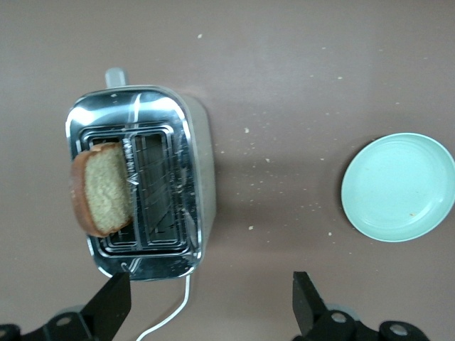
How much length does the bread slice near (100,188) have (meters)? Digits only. 0.104
